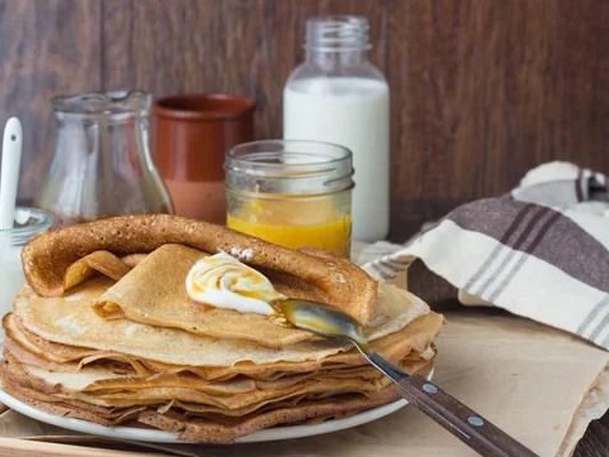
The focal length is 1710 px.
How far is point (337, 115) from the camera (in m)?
1.283
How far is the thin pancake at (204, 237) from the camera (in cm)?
96.9
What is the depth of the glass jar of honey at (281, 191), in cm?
109.8
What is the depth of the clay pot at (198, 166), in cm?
125.6
